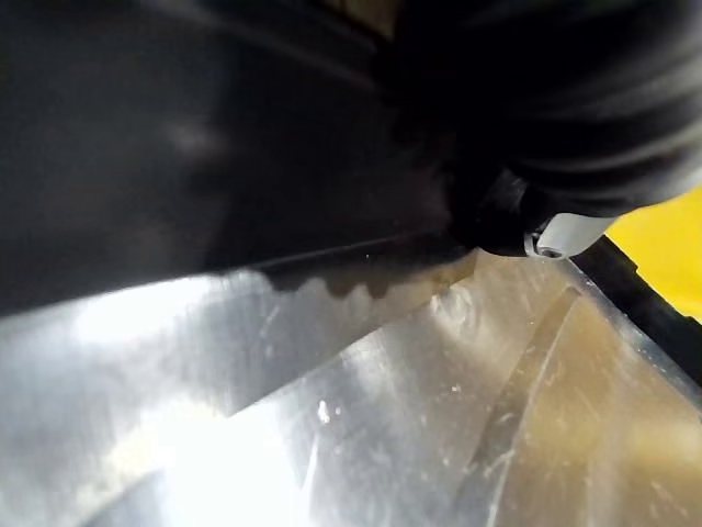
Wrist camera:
nearer to lens (point (431, 486) / point (607, 75)) ... point (607, 75)
nearer to lens (point (233, 429) / point (149, 26)) ... point (149, 26)
nearer to lens (point (627, 201) / point (104, 453)) ... point (104, 453)
